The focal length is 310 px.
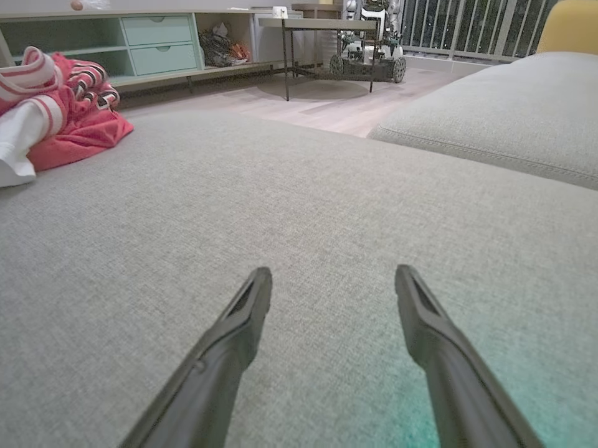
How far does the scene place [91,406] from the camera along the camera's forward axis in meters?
0.103

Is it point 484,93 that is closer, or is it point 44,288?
point 44,288

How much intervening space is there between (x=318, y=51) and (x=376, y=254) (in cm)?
364.9

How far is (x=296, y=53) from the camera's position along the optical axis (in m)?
3.087

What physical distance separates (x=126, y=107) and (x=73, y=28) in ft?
1.490

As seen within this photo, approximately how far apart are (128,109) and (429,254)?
7.457 feet

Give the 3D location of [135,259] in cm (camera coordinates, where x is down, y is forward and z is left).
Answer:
(1.8, 16.4, 8.3)

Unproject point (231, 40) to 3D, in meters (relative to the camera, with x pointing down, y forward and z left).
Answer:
(-1.436, 2.558, 0.522)

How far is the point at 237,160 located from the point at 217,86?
2613mm

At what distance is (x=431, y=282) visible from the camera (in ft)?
0.437

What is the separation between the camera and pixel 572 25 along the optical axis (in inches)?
75.04

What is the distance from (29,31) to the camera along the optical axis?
5.549 ft

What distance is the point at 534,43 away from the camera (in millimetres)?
2913

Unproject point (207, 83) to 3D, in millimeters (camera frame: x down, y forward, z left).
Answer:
(-1160, 2713, 754)

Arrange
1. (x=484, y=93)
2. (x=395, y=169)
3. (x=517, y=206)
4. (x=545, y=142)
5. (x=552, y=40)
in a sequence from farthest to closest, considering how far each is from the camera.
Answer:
1. (x=552, y=40)
2. (x=484, y=93)
3. (x=545, y=142)
4. (x=395, y=169)
5. (x=517, y=206)

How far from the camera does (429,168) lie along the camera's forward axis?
0.835ft

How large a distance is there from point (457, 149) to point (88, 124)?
45.6cm

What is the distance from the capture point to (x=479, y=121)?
0.474m

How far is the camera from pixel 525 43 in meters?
2.968

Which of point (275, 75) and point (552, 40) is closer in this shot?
point (552, 40)

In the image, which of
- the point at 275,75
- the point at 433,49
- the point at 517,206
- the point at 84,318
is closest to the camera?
the point at 84,318

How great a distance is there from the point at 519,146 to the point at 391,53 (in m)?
2.810
